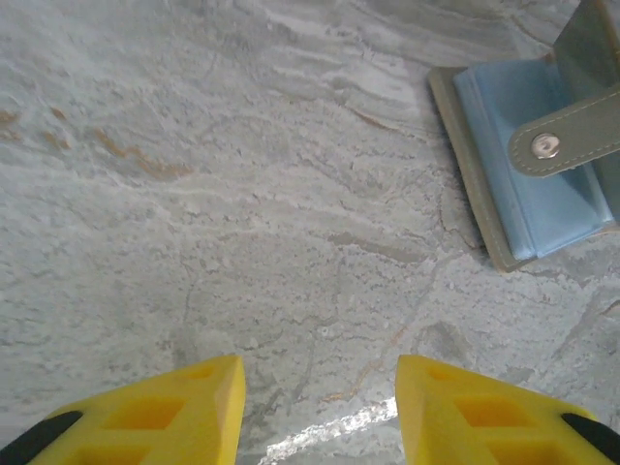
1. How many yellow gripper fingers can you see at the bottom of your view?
I can see two yellow gripper fingers.
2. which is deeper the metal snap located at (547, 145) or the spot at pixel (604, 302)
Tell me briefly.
the spot at pixel (604, 302)
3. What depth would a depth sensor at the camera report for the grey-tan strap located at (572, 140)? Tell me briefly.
The camera is 143 mm from the grey-tan strap located at (572, 140).
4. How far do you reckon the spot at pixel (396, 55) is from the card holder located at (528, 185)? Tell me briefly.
Roughly 89 mm.
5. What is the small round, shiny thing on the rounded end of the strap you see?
A metal snap button
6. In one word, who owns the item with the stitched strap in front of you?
Unknown
